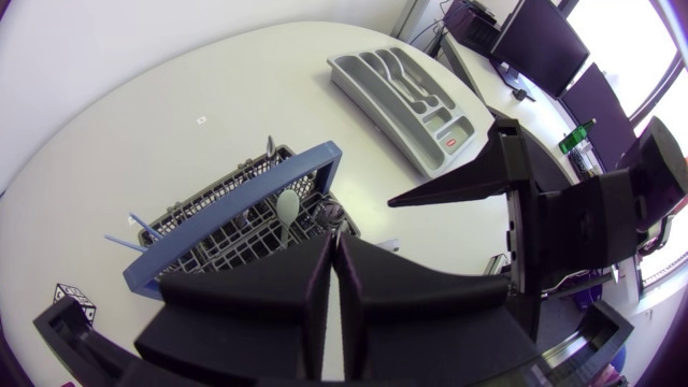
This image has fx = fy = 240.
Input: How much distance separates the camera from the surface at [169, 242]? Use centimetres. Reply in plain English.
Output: Along the camera's viewing axis, the surface at [169, 242] is 13.0 centimeters out.
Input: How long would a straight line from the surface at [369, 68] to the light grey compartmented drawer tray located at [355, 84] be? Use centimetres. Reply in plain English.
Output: Straight-line distance, the surface at [369, 68] to the light grey compartmented drawer tray located at [355, 84]: 8.9 centimeters.
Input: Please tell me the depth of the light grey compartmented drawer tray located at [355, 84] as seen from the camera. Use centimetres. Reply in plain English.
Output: Seen from the camera, the light grey compartmented drawer tray located at [355, 84] lies at a depth of 49.7 centimeters.
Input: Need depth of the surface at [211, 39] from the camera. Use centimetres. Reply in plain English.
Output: From the viewpoint of this photo, the surface at [211, 39] is 55.5 centimeters away.
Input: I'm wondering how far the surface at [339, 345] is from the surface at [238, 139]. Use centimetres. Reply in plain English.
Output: The surface at [339, 345] lies at a distance from the surface at [238, 139] of about 39.2 centimeters.
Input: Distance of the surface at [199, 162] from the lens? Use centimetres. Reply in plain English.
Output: Relative to the camera, the surface at [199, 162] sits at a depth of 38.4 centimeters.
